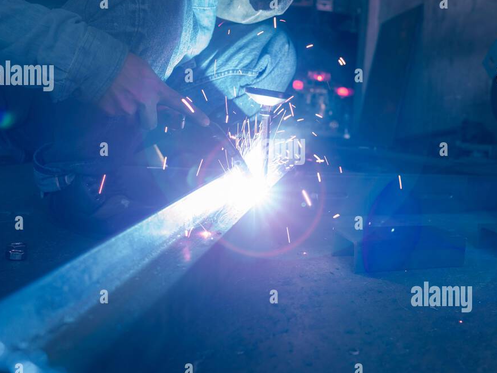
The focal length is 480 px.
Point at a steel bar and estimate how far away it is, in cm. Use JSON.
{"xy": [108, 272], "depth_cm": 70.1}
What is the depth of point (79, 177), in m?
0.923
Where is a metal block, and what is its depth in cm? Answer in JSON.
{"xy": [399, 247], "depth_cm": 84.5}
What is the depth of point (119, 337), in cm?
56.7
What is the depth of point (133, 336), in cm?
57.3
